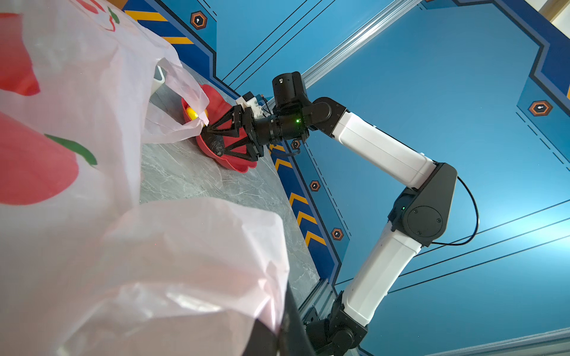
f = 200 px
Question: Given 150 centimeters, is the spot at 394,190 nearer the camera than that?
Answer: yep

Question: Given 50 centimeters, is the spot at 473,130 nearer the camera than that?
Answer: nope

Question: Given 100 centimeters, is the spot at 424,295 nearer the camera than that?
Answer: yep

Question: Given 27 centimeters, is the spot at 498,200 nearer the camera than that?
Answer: nope

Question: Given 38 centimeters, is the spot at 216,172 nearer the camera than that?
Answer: nope

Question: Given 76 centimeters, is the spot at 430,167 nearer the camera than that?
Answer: yep

